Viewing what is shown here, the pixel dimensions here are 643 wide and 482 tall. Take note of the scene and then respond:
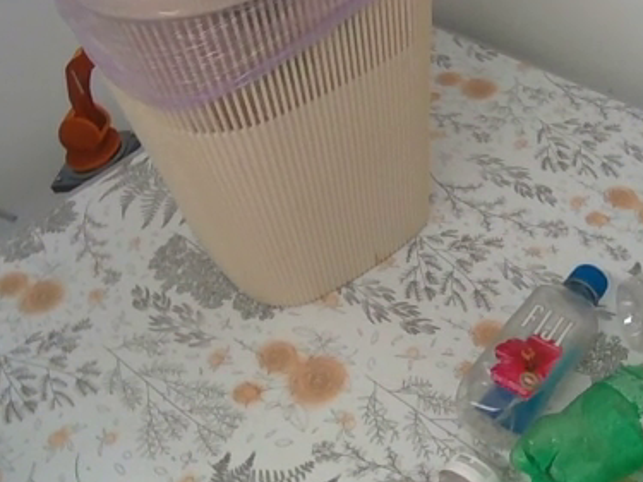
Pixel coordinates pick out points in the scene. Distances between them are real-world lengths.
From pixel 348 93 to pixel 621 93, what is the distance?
445mm

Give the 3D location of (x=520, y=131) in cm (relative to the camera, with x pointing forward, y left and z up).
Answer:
(69.4, -20.8, 11.5)

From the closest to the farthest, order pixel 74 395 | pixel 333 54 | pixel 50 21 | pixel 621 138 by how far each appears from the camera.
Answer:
1. pixel 333 54
2. pixel 74 395
3. pixel 621 138
4. pixel 50 21

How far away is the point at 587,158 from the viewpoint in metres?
0.648

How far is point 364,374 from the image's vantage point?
0.527 m

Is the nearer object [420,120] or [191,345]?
[420,120]

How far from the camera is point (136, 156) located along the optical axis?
2.536 ft

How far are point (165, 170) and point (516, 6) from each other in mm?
510

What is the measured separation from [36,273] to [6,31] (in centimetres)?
24.1

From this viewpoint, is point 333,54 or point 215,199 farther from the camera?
point 215,199

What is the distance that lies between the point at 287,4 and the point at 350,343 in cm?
27.3

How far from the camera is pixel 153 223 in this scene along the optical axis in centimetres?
69.2

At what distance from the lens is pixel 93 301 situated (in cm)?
63.5

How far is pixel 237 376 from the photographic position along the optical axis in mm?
548

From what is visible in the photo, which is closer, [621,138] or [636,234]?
[636,234]

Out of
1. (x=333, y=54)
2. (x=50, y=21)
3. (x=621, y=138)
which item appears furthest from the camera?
(x=50, y=21)

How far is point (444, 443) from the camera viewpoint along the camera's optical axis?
18.63 inches

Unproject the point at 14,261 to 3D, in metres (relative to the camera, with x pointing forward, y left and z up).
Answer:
(0.690, 0.294, -0.021)

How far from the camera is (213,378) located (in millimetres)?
552

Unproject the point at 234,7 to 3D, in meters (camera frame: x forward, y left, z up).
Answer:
(0.374, 0.045, 0.124)

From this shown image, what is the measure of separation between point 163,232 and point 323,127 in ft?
0.905

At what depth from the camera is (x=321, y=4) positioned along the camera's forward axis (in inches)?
15.83

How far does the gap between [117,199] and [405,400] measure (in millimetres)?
387
